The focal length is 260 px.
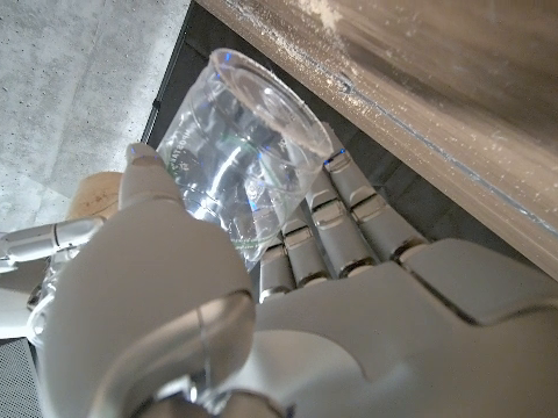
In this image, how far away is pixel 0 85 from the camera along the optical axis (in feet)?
1.84

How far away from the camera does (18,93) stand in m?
0.58

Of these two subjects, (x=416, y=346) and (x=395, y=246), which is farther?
(x=395, y=246)

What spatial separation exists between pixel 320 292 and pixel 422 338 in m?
0.02

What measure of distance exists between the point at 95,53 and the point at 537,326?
0.86m

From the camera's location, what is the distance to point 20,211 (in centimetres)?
70.1

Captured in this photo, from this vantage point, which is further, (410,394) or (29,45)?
(29,45)

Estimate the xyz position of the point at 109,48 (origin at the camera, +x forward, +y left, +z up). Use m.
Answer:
(0.650, 0.431, 0.375)

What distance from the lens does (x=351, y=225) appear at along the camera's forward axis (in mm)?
114

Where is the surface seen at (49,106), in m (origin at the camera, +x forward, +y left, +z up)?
(0.629, 0.573, 0.235)

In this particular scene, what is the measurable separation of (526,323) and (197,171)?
10.2 cm

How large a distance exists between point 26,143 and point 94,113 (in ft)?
0.57

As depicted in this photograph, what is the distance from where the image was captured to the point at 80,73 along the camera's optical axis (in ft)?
2.10

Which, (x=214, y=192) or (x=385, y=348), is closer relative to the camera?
(x=385, y=348)

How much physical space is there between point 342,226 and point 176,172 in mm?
74

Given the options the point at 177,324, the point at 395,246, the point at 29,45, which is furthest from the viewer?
the point at 29,45

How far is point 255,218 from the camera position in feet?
0.36

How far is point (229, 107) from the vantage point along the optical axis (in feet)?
0.31

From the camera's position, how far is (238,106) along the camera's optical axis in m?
0.09

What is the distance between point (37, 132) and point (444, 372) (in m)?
0.90

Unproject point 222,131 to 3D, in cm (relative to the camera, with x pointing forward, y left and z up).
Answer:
(9.8, 2.2, 2.7)

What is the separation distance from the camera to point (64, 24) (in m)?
0.58

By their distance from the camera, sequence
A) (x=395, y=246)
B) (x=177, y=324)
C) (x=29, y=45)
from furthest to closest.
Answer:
(x=29, y=45), (x=395, y=246), (x=177, y=324)
